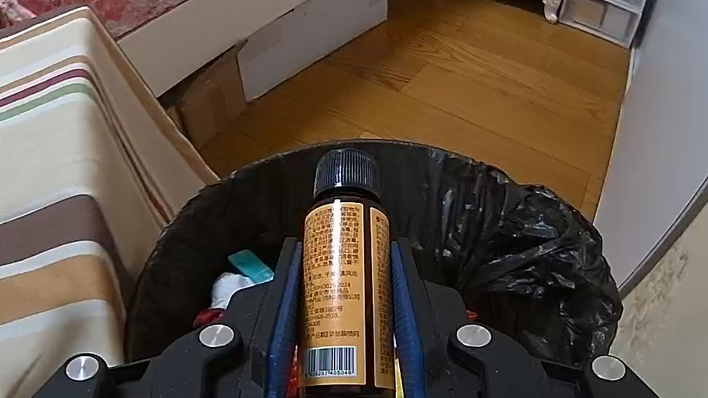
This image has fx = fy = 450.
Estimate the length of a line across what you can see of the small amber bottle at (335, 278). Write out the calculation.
Physical size ≈ 2.2 cm
Opposite edges: (303, 278), (391, 278)
Size in pixels = 391 − 303 = 88 px
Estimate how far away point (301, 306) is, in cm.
10.4
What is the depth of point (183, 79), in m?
0.949
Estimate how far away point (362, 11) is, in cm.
142.5
